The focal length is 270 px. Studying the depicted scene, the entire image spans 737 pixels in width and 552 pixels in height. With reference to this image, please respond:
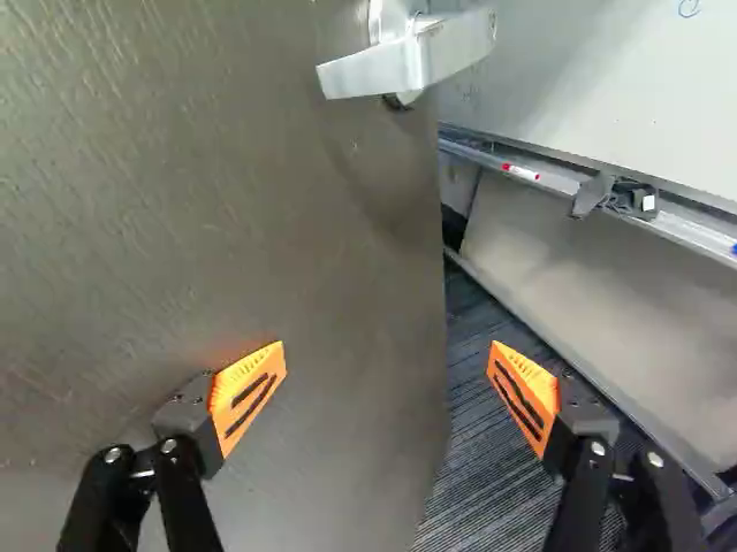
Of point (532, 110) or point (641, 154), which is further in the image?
point (532, 110)

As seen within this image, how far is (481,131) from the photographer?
88.5cm

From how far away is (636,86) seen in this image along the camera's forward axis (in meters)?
0.481

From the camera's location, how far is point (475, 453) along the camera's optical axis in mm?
860

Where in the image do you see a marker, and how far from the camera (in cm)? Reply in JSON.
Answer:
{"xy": [521, 173], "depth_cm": 73.2}

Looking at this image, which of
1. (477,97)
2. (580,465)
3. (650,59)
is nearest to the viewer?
(580,465)

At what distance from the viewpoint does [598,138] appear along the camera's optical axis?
1.899ft

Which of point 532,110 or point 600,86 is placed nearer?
point 600,86

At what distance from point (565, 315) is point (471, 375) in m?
0.402

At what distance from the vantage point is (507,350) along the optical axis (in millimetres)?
161

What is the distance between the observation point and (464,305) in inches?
51.14

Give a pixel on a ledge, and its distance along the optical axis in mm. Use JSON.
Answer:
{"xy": [679, 230], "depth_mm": 472}

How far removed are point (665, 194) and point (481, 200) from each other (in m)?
0.743

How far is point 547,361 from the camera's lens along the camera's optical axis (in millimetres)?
1036

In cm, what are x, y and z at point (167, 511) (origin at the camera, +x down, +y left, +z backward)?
(7.1, 6.6, -8.4)

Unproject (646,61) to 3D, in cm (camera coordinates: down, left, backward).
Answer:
(-39.1, -46.5, -45.2)

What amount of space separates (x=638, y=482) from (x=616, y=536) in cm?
96.3

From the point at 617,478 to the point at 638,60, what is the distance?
2.303 feet

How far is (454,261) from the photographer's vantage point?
4.755ft
